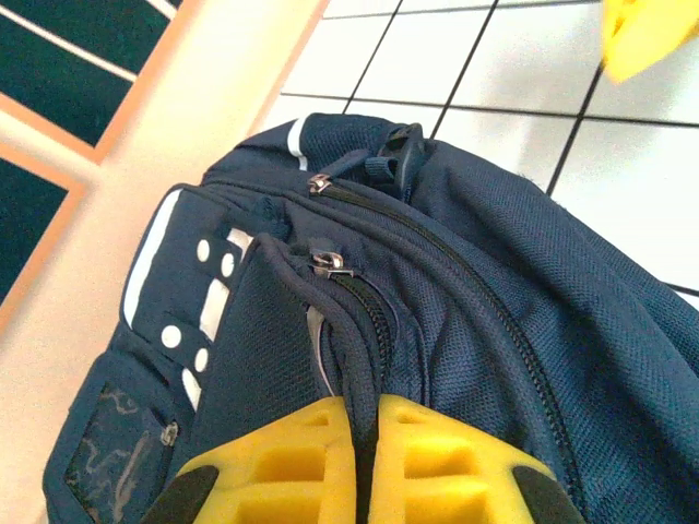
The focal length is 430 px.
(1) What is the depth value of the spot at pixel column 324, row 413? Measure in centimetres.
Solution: 8.3 centimetres
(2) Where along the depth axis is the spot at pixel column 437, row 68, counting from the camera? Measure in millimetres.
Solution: 365 millimetres
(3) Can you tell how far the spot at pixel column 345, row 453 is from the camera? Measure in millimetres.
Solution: 68 millimetres
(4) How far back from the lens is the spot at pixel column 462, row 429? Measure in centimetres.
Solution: 7.7 centimetres
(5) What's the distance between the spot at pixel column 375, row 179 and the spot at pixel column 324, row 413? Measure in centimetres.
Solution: 14.9 centimetres
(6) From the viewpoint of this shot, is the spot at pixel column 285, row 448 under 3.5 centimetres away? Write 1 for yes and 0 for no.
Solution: 0
